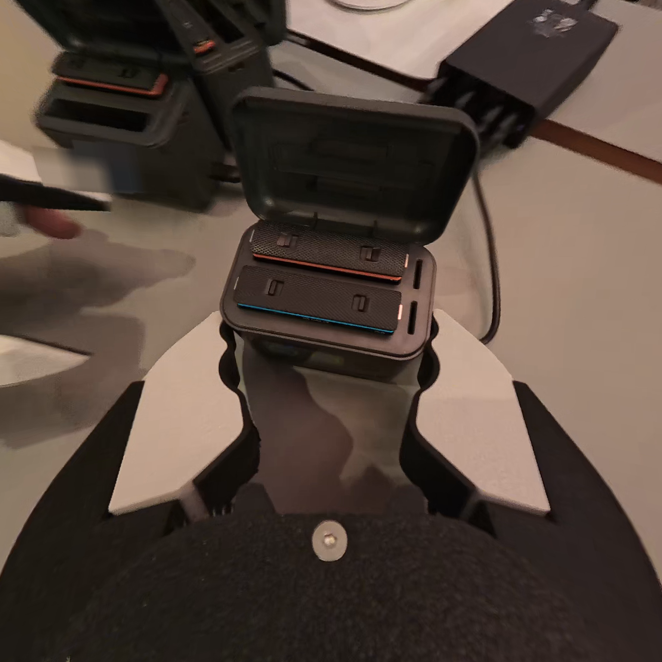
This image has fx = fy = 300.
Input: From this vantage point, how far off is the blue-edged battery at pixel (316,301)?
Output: I'd say 103mm.
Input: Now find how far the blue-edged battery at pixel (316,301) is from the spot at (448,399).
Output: Approximately 51mm.
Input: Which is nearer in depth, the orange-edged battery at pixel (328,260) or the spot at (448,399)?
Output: It's the spot at (448,399).
